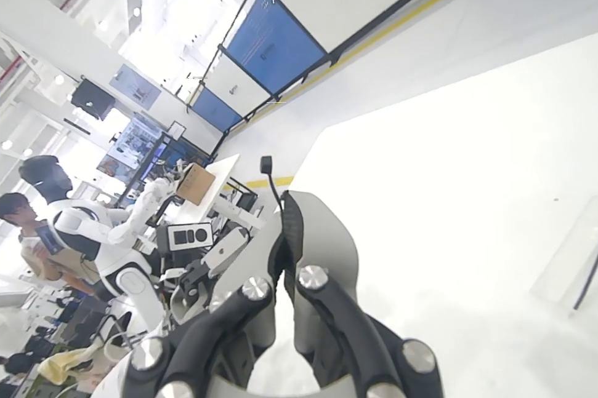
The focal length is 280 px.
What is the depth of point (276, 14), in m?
2.811
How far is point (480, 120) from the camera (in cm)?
37.9
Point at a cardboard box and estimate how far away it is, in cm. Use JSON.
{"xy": [197, 179], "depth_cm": 173.7}
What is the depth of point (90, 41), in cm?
433.2
